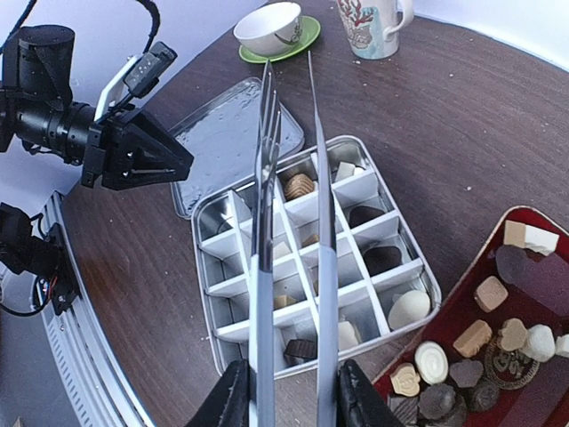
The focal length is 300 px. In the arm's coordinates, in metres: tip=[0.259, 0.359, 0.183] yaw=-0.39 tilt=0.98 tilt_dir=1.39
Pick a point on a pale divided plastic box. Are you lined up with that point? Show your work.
Pale divided plastic box: at (206, 285)
Going straight down, the gripper lands at: (293, 372)
Error right in the picture ≈ -0.121 m
Error up in the picture ≈ 0.077 m
Picture right, in the arm's axes = (cos(yaw), sin(yaw)) = (cos(-0.39), sin(-0.39)) = (0.925, -0.380)
Picture up, in the arm's axes = (-sin(yaw), cos(yaw)) = (0.380, 0.925)
Move = error right · picture right + error up · picture up = -0.121 · (0.925, -0.380) + 0.077 · (0.380, 0.925) = (-0.083, 0.117) m
New position = tip + move = (0.259, 0.359) + (-0.083, 0.117) = (0.176, 0.476) m
Length of the move = √((-0.083)² + 0.117²) = 0.143 m
Lined up (within 0.02 m)? 0.143 ≥ 0.02, so no
